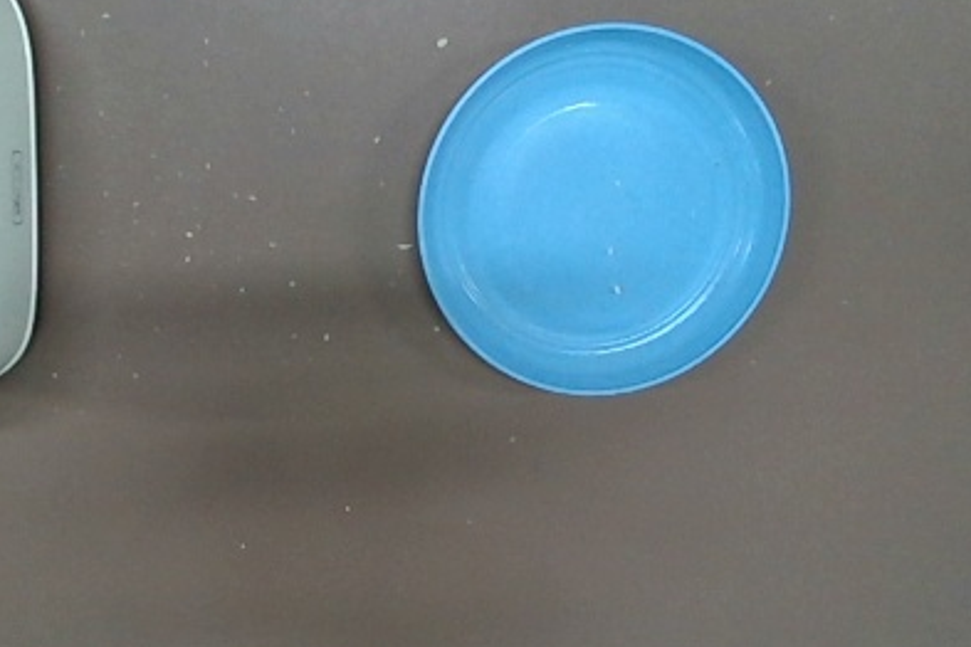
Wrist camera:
Width across the blue plate, please. I need it in cm.
19.7 cm
